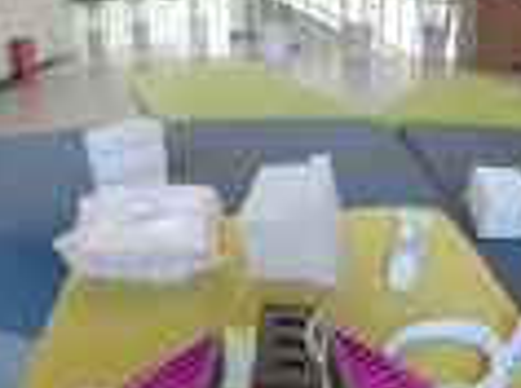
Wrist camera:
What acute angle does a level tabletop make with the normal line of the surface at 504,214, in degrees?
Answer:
5
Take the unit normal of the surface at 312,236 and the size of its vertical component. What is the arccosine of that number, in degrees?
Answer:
87
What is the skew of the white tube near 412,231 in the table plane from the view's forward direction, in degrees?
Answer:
31
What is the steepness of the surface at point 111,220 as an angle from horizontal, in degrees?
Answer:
4
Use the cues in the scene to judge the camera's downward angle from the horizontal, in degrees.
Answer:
31
